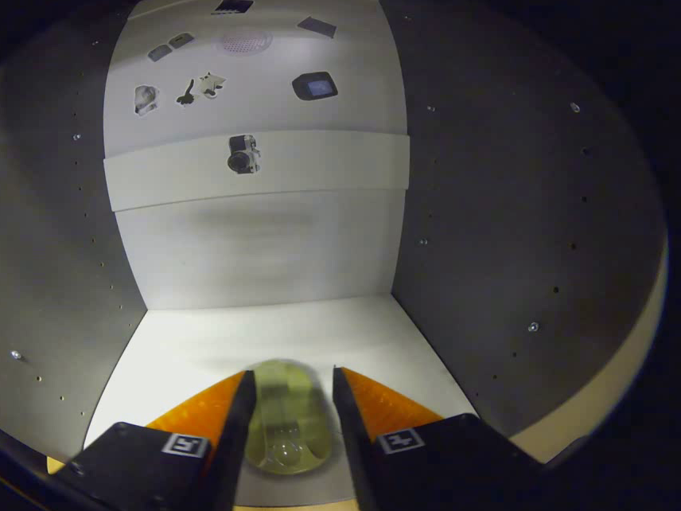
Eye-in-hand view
Q1. Length of the straight line joining the cabinet floor at (263, 329) and the back wall at (255, 245)?
A1. 10.9 cm

Q2. Tell me which of the spot at pixel (326, 371) and the back wall at (255, 245) is more distant from the lens.
A2. the back wall at (255, 245)

Q3. Along the viewing direction, how far away is the cabinet floor at (263, 329)?
A3. 27.0 cm

Q4. Quick one: depth of the spot at pixel (140, 286)?
A4. 25.9 cm

Q5. Checking: how far is the spot at pixel (224, 278) from my camera right now?
A5. 28.5 cm

Q6. Tell me the distance from the camera to the spot at pixel (234, 153).
A6. 22.9 cm

Q7. What's the camera's distance to the spot at pixel (208, 408)?
A7. 8.3 cm

Q8. camera to the spot at pixel (144, 344) distance pls
A8. 21.6 cm

